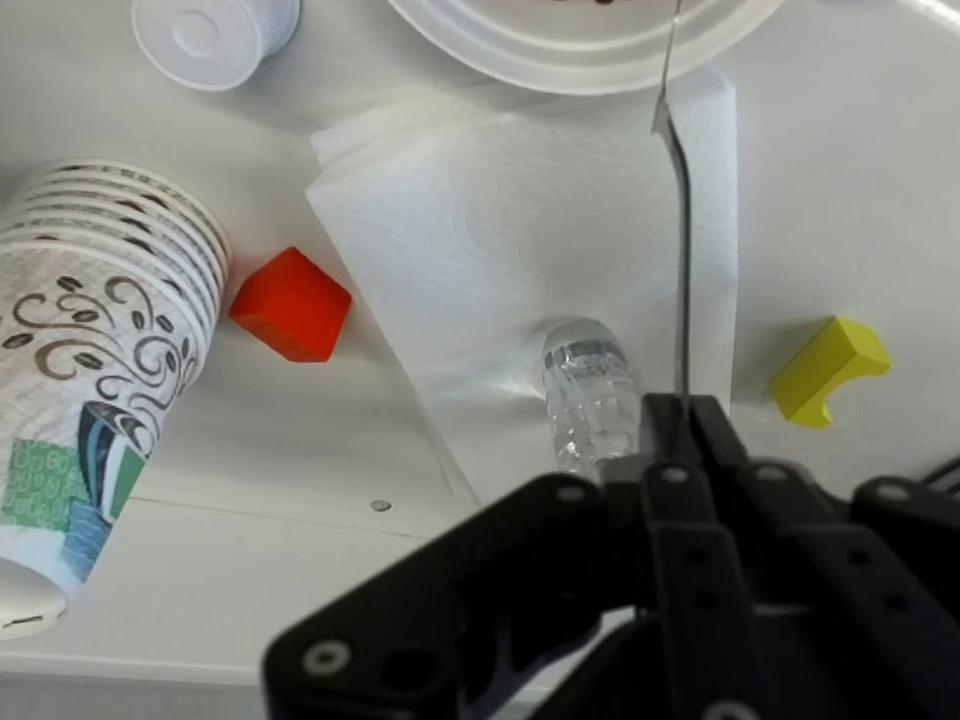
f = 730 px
Measured side to side, is the red block at (292, 303) larger than 0.1 m? Answer yes or no.

No

How far would I have to move to get from the yellow block at (843, 356) to the red block at (292, 303) in a straight line? A rough figure will do. Use a full sentence.

The 3D distance between the yellow block at (843, 356) and the red block at (292, 303) comes to 0.29 m.

